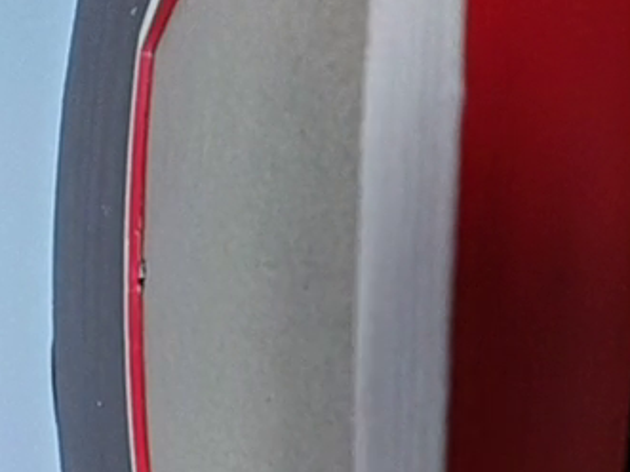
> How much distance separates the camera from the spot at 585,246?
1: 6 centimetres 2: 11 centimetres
1
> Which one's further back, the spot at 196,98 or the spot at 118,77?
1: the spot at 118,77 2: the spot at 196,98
1
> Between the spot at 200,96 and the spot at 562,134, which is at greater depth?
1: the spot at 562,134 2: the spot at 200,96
2
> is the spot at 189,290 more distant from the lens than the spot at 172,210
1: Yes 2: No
2
